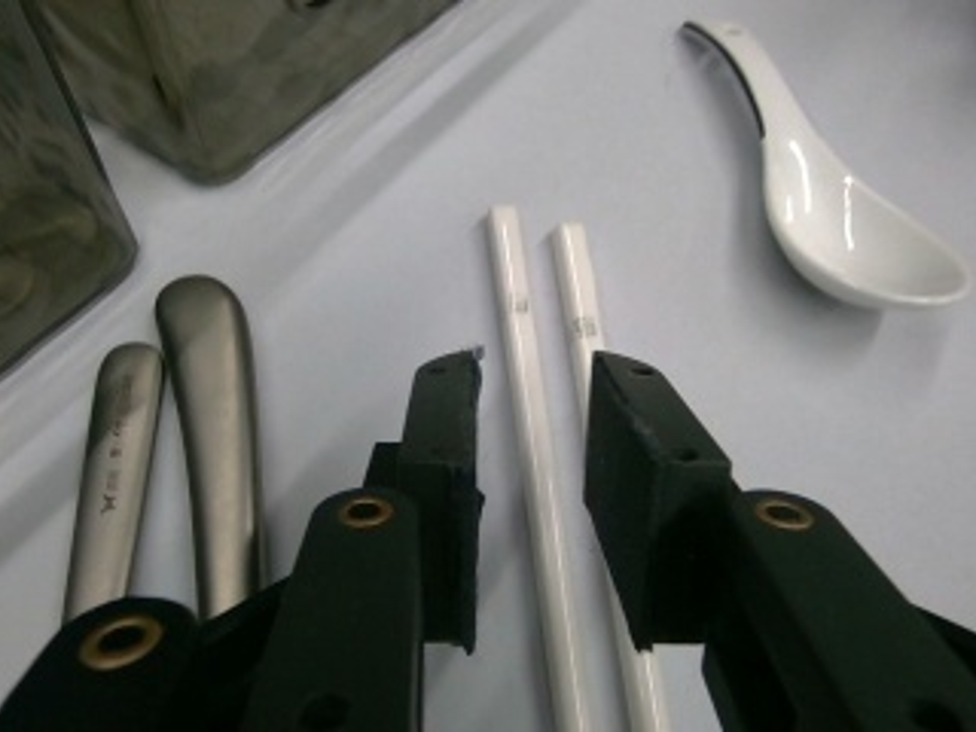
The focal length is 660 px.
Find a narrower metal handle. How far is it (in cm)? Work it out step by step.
Location: (126, 388)
Opposite edges: (83, 479), (143, 489)
Apparent size = √((143 - 83)² + (489 - 479)²) = 61 px
Actual size ≈ 1.2 cm
Depth = focal length · actual size / apparent size = 660 · 1.2 / 61 = 13.0 cm
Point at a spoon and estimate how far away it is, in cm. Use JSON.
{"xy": [858, 248], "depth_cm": 18.3}
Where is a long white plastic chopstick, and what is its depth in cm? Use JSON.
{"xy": [559, 617], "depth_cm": 12.5}
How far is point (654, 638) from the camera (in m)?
0.080
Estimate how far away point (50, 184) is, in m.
0.123
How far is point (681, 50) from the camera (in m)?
0.224
